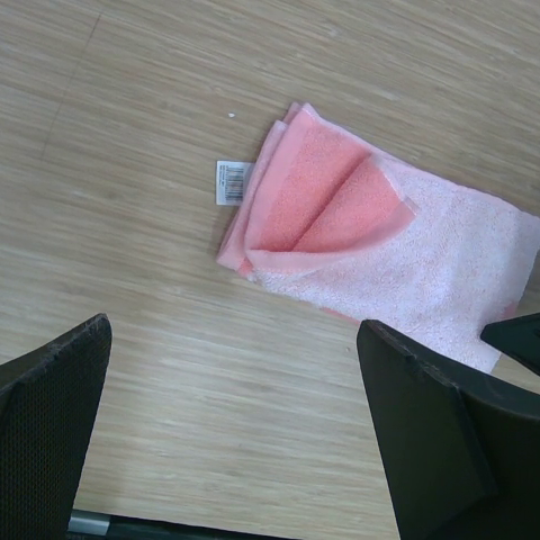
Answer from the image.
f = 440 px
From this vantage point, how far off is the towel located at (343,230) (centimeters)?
Roughly 30.8cm

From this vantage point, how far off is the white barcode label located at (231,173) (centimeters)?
Roughly 31.1cm

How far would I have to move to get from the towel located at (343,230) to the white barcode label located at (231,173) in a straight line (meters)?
Roughly 0.088m

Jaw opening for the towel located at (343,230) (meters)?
Roughly 0.120m

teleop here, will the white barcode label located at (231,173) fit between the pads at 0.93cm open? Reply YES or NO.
NO

